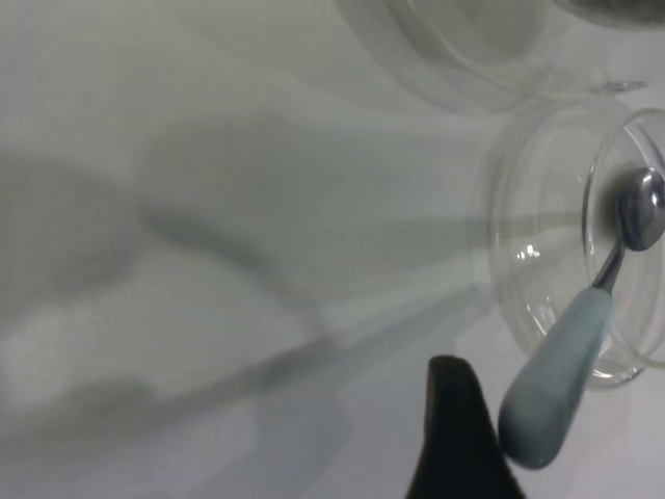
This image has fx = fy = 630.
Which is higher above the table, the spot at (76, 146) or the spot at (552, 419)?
The spot at (552, 419) is higher.
